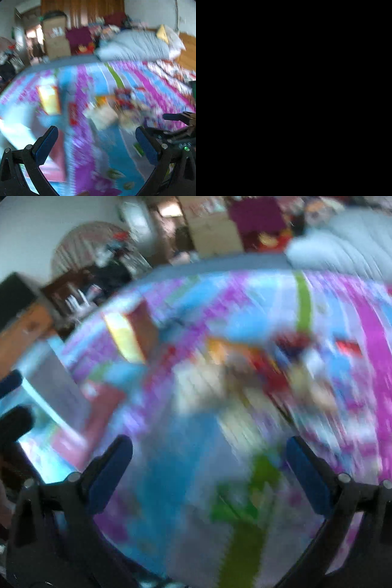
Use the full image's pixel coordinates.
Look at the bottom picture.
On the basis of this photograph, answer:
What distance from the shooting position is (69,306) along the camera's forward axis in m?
1.336

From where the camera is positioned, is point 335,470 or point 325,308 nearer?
point 335,470

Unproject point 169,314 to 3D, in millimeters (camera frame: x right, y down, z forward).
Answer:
(-85, -245, 545)

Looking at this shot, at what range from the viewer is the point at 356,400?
20.8cm

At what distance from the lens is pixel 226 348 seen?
29.2 cm

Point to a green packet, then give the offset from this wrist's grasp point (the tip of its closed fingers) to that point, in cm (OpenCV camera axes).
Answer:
(239, 497), offset (4.2, 9.1, 5.8)

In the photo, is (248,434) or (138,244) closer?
(248,434)

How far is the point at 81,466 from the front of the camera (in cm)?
25.4

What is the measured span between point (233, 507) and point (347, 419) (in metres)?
0.189

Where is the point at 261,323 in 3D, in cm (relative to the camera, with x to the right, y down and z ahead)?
(15.2, -16.1, 39.6)

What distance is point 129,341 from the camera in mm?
379

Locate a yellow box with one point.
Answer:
(125,338)

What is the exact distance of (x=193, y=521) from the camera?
0.594 feet

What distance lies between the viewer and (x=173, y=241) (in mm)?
3166

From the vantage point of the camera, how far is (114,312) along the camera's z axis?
0.327m

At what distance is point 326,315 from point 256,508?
0.457 metres

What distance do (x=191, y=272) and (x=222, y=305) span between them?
0.518m

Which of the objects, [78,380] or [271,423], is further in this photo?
[78,380]

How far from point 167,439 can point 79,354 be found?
1.721ft
